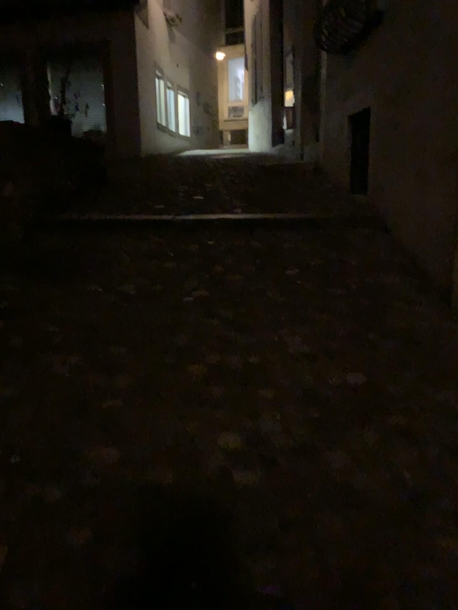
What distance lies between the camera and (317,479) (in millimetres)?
1661

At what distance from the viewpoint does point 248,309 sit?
2.77 metres

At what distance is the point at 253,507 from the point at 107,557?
17.4 inches

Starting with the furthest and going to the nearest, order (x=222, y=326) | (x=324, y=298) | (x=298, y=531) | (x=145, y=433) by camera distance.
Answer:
(x=324, y=298) > (x=222, y=326) > (x=145, y=433) > (x=298, y=531)

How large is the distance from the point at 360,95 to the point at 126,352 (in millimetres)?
3505

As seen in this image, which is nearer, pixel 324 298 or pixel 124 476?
pixel 124 476

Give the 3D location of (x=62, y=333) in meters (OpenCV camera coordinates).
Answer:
(-0.82, 0.17, 2.50)

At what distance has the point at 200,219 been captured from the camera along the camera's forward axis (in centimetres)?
434

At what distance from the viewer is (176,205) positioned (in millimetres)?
4734

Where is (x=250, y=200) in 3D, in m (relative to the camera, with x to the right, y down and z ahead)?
(0.22, -0.94, 4.88)

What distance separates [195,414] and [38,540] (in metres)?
0.71

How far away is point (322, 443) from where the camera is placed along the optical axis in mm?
1812

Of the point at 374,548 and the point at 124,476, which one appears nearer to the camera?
the point at 374,548

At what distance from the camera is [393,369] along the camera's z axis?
219cm

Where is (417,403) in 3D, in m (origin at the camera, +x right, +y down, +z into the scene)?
(0.74, 0.41, 1.98)

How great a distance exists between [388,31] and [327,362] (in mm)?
2840

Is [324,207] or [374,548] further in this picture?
[324,207]

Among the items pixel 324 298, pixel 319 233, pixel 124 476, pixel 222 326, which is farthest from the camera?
pixel 319 233

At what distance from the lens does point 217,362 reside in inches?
90.5

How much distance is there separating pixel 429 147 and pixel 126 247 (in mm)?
2109

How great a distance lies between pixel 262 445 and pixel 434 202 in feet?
6.08

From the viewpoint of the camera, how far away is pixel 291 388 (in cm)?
212

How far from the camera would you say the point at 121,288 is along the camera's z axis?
119 inches
